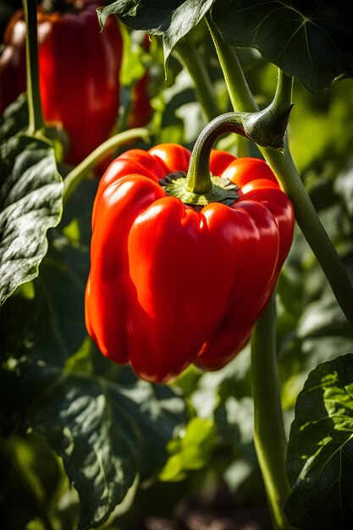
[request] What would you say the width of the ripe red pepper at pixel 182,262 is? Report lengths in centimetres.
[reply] about 7.8 cm
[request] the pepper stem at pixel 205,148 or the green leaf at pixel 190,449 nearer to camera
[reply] the pepper stem
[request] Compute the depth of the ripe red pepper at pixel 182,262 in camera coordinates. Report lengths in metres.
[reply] about 0.488 m
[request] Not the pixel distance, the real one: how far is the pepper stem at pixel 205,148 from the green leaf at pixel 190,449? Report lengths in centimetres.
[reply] about 24.8 cm
